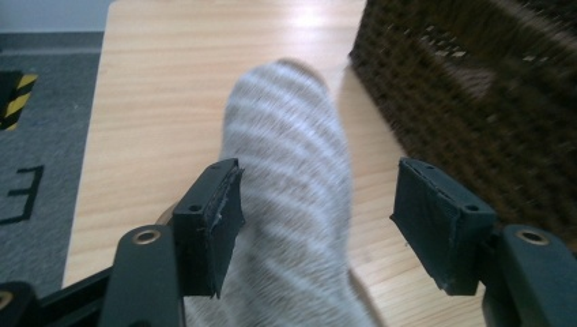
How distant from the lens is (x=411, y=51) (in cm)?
23.0

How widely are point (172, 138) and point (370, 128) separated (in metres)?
0.17

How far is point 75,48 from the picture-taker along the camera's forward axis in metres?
1.32

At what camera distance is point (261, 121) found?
0.515 ft

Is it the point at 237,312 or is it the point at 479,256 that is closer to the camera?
the point at 479,256

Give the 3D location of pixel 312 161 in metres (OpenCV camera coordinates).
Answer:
(0.012, -0.001, 0.150)

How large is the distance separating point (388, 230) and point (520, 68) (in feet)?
0.39

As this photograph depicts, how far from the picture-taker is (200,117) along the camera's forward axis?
248mm

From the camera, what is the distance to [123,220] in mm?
180

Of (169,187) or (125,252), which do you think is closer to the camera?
(125,252)

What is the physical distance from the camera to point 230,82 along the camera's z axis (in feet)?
0.94

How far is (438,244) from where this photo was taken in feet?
0.26

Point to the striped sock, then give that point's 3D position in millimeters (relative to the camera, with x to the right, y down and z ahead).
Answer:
[290, 184], at (1, 9, 133)

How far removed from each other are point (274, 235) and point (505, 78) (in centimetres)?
15.7

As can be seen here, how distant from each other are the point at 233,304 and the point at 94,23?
1607 millimetres

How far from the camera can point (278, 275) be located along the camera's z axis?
0.336ft

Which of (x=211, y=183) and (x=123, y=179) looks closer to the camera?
(x=211, y=183)

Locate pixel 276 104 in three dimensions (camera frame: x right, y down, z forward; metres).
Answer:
(-0.007, -0.033, 0.162)
